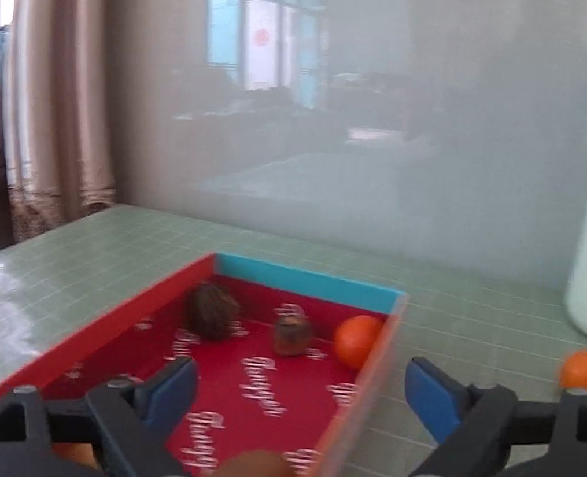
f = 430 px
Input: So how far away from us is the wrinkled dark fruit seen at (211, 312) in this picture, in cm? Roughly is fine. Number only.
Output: 33
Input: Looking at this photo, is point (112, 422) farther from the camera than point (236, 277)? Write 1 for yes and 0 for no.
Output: 0
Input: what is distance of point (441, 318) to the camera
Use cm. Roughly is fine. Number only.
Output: 38
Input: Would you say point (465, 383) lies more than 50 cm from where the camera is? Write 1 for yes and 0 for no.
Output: 0
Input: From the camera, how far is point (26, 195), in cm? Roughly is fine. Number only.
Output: 67
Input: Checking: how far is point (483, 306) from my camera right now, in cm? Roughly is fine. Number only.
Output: 39
